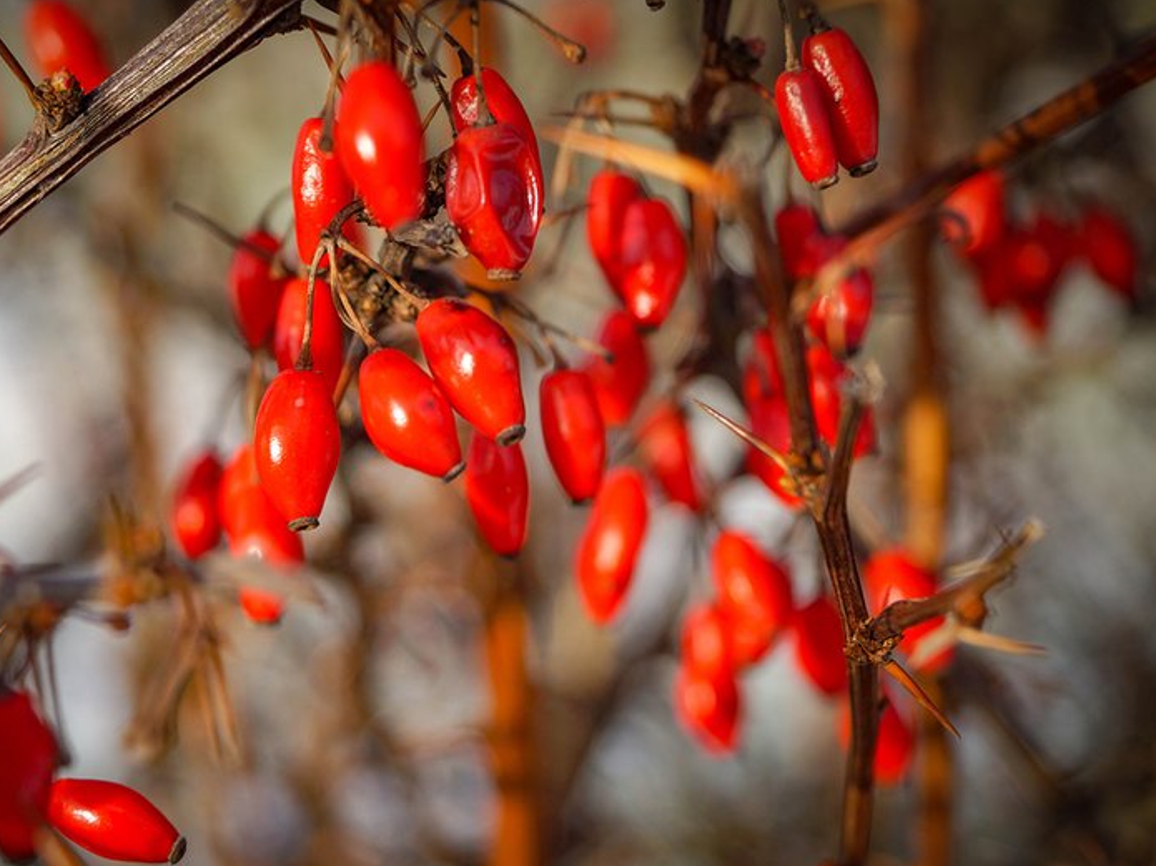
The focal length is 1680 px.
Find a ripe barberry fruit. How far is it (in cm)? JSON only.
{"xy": [4, 768], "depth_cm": 9.6}
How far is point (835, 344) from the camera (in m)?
0.11
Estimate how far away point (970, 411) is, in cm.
18.5
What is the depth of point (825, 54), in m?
0.10
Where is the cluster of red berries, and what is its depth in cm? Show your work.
Position in the image: (1033, 248)
Endpoints: (942, 225), (1136, 275)
Apparent size = √((1136 − 942)² + (275 − 225)²) = 200 px
Actual size ≈ 1.7 cm
Distance = focal length × actual size / apparent size = 1680 × 1.7 / 200 = 14.3 cm
